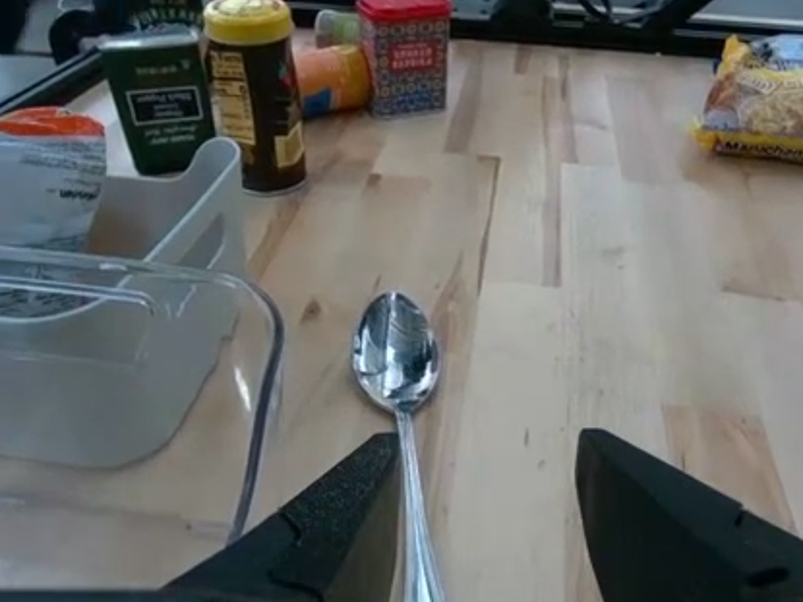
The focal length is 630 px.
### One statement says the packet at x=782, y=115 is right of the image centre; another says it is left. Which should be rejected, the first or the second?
The second.

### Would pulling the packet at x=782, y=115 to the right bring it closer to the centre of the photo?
No.

